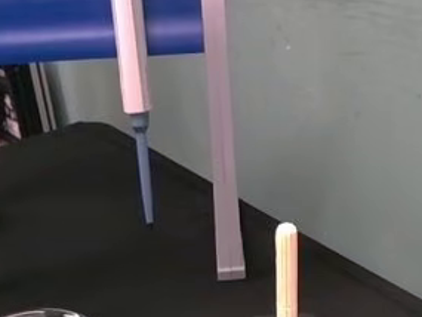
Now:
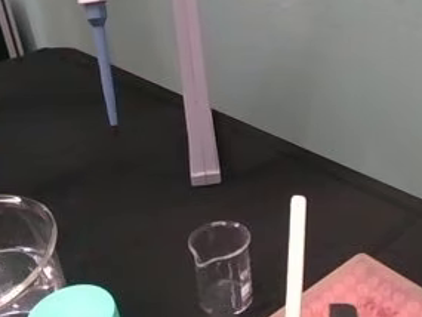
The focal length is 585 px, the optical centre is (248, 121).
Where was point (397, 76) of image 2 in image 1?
[415, 166]
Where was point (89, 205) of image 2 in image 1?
[121, 294]
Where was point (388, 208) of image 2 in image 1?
[403, 314]
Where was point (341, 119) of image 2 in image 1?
[359, 201]
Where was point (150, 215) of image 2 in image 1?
[178, 309]
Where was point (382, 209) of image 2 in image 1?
[397, 315]
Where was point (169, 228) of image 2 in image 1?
out of view
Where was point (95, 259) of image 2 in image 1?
out of view
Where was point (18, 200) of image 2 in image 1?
out of view
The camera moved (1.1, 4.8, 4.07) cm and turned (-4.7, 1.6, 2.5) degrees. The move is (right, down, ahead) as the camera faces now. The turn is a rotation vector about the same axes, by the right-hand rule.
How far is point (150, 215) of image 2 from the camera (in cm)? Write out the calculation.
In image 1: (178, 309)
Lens distortion: small
Without the rotation = (178, 309) rotated by (4.7, -1.6, -2.5) degrees = (170, 261)
Shift in y = 261 - 215 = 46 px
Pixels from centre = 261 - 121 = 140 px
Depth = (focal length × move down - pixels from centre × move ahead) / shift = (585 × 4.8 - 140 × 4.07) / 46 = (2808 - 569.8) / 46 = 2238.2 / 46 = 48.7 cm
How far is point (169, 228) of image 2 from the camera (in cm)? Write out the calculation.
In image 1: out of view, so can't triangulate
Depth ≈ 46.2 cm
